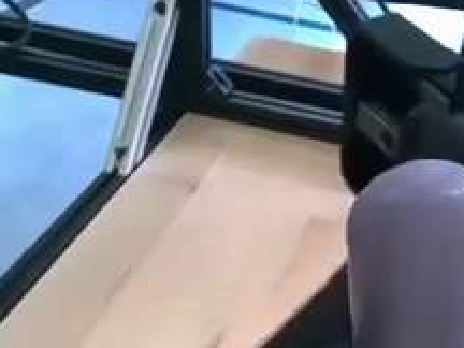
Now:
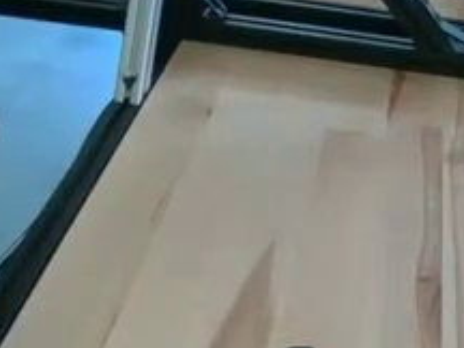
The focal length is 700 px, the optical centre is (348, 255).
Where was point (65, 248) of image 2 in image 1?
[12, 319]
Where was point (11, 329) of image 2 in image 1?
out of view
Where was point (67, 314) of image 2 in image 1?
out of view
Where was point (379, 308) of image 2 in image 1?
out of view
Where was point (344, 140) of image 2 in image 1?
[325, 228]
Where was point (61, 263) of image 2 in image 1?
[3, 334]
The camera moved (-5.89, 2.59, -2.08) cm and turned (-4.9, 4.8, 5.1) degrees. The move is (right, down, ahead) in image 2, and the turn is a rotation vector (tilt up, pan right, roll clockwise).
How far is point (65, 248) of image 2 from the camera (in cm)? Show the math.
Same point in image 1: (12, 319)
Lens distortion: small
Corrected for the turn = (12, 319) rotated by (4.9, -4.8, -5.1) degrees = (-56, 294)
Disparity in x = -56 - 65 = -121 px
Pixels from centre = -56 - 348 = -404 px
Depth = (focal length * move right - pixels from centre * move ahead) / disparity = (700 * (-5.89) - (-404) * (-2.08)) / (-121) = (-4123 - 840.32) / (-121) = -4963.32 / (-121) = 41.0 cm
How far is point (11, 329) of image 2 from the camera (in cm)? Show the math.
Same point in image 1: out of view, so can't triangulate
Estimated depth ≈ 35.9 cm
